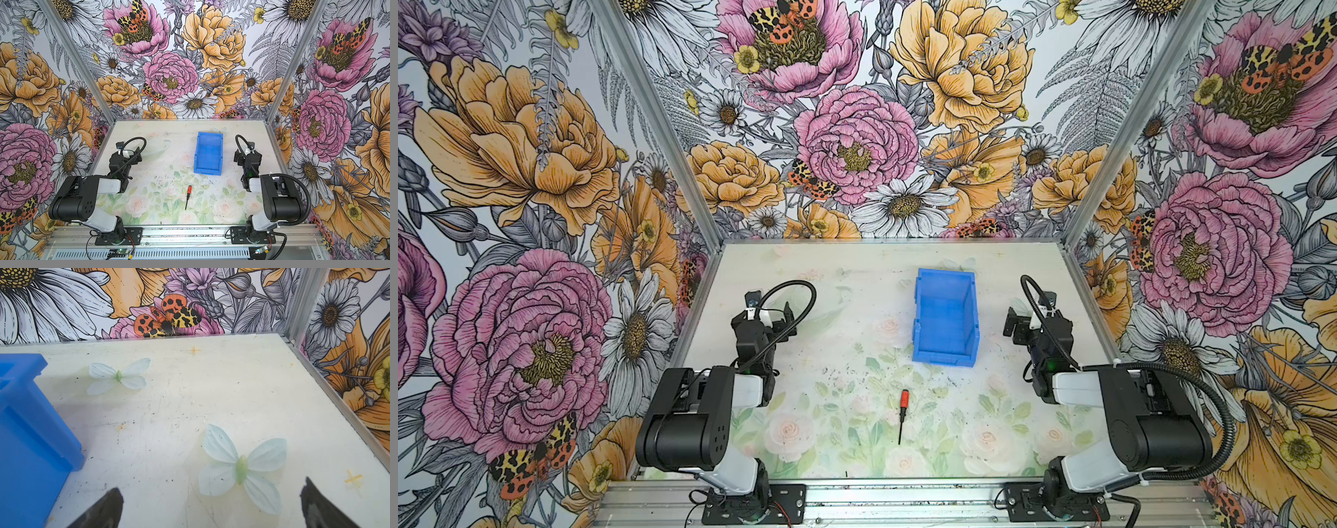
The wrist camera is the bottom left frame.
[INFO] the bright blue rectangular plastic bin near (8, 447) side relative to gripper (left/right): left
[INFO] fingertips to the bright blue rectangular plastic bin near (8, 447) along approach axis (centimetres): 4
